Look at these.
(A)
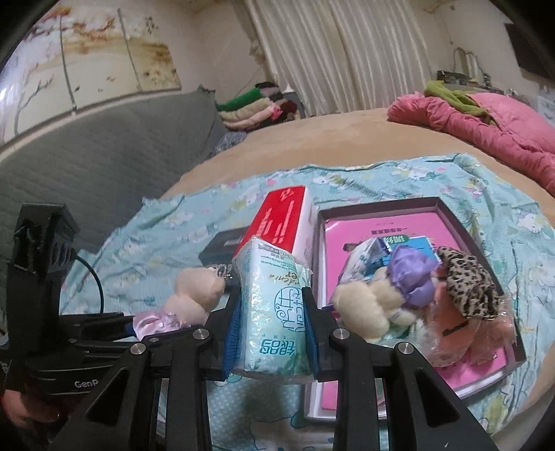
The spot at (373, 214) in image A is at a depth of 331 mm.
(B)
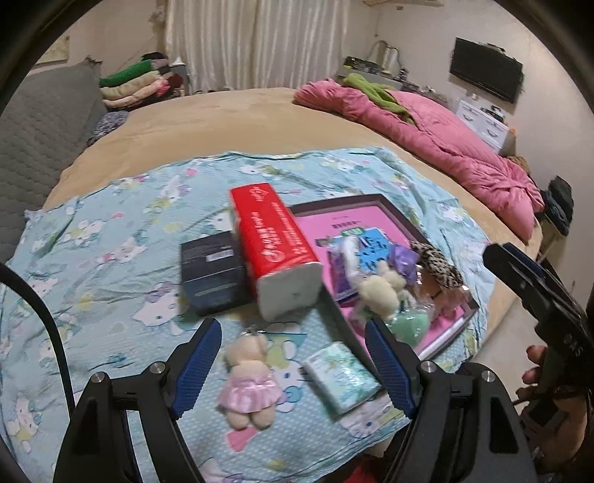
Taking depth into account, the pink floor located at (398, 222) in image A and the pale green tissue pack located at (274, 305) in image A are 295 mm apart.
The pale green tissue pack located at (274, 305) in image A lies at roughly 99 mm from the camera.
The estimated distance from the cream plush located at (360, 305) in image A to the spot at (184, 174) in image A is 1199 mm.
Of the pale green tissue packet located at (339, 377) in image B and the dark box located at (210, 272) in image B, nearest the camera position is the pale green tissue packet.
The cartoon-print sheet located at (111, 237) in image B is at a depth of 335 mm.
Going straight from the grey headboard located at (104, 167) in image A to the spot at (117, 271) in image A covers 525 mm.
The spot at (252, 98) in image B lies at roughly 1094 mm from the camera.
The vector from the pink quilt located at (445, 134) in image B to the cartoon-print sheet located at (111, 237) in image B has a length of 1165 mm.
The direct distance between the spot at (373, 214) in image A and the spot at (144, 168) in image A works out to 999 mm.
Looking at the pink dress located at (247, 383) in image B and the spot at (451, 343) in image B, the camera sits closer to the pink dress located at (247, 383) in image B.
